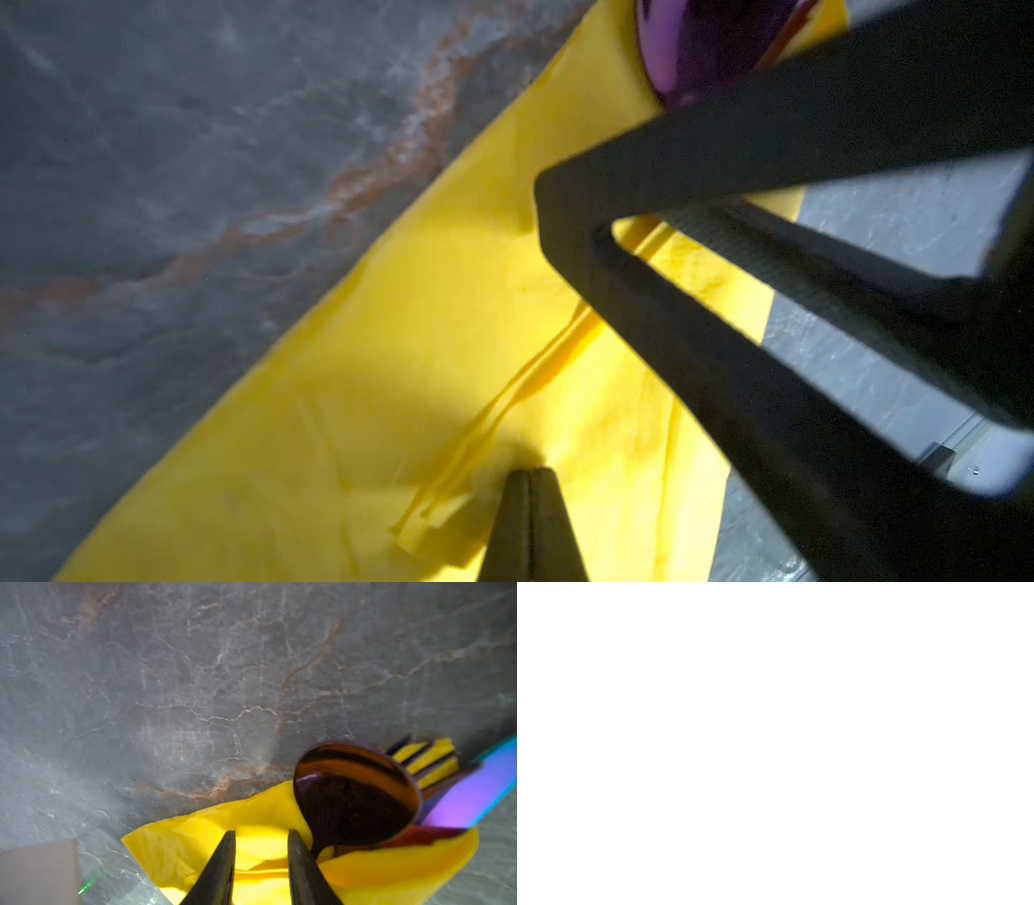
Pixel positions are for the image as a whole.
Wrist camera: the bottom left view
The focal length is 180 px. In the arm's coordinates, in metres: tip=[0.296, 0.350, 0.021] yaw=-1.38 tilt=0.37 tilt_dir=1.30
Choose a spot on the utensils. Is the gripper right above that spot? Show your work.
Utensils: pixel (363, 795)
Spot straight below the gripper: (261, 834)
Offset right in the image ~ 0.044 m
Offset up in the image ~ 0.033 m
Image right, in the arm's axes = (cos(yaw), sin(yaw)) = (cos(-1.38), sin(-1.38)) = (0.190, -0.982)
Image up, in the arm's axes = (-sin(yaw), cos(yaw)) = (0.982, 0.190)
Move = offset right * image right + offset up * image up = 0.044 * (0.190, -0.982) + 0.033 * (0.982, 0.190) = (0.041, -0.037) m
Target = tip + move = (0.296, 0.350) + (0.041, -0.037) = (0.337, 0.313) m
Distance to move = sqrt(0.041**2 + (-0.037)**2) = 0.055 m
Lined up (within 0.02 m)? 0.055 >= 0.02, so no
